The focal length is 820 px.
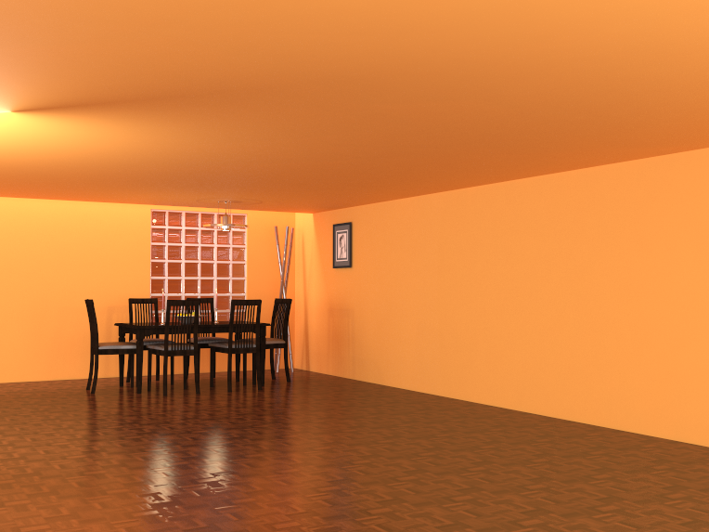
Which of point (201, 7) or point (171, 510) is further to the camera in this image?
point (171, 510)

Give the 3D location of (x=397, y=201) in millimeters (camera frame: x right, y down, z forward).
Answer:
(394, -594, 7532)

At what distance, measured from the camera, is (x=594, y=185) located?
18.1 ft

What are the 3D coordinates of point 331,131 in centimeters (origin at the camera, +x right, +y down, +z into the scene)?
(-12, -70, 427)

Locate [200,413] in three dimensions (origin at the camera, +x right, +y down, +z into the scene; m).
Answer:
(-1.10, 1.06, 5.88)

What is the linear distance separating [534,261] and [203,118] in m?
2.96

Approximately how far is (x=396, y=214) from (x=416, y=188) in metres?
0.82

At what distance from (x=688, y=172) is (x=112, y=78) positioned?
338cm

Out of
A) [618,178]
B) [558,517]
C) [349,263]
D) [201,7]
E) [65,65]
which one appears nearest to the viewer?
[201,7]

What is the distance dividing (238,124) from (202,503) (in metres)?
1.82

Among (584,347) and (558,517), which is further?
(584,347)

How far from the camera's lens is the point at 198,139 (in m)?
4.50

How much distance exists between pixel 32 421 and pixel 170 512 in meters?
2.61

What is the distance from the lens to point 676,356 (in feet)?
16.2

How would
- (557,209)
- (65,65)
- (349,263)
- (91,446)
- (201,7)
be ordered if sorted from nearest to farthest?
(201,7) < (65,65) < (91,446) < (557,209) < (349,263)

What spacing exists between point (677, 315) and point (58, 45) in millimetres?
3798

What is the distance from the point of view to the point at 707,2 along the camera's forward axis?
2.36m

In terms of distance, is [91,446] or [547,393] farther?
[547,393]

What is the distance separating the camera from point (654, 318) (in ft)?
16.7

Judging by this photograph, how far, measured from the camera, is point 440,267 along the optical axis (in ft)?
22.8

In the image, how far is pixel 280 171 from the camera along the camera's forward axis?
5724mm

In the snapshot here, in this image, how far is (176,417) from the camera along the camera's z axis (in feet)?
18.7

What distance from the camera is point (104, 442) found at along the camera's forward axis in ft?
15.6
